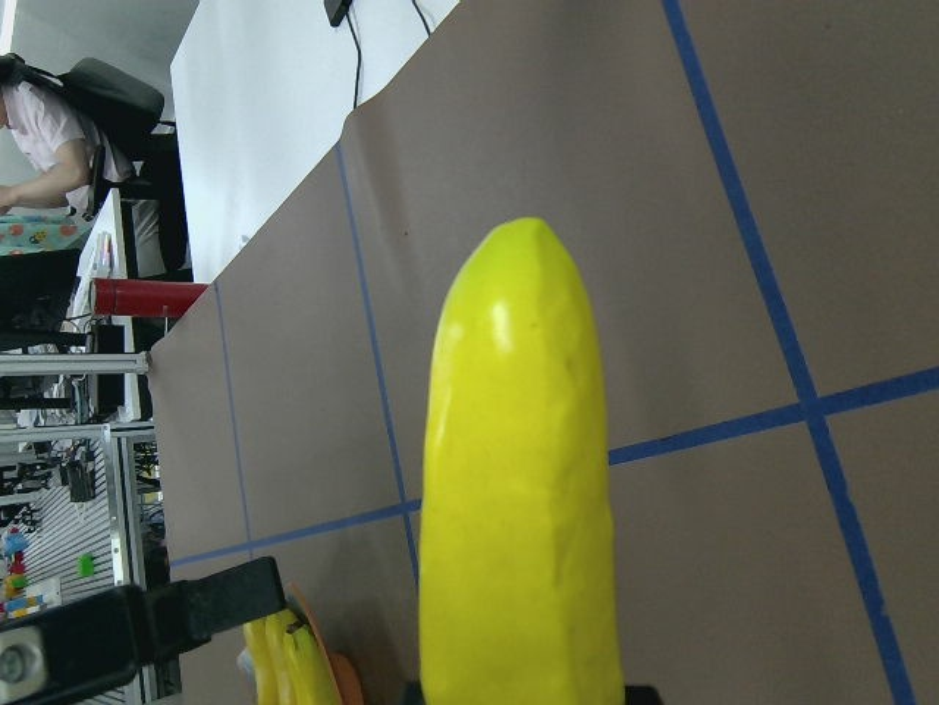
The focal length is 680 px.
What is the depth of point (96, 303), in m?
1.132
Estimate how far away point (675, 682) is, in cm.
42.6
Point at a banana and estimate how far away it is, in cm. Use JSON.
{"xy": [517, 522], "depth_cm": 12.5}
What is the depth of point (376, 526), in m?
0.691
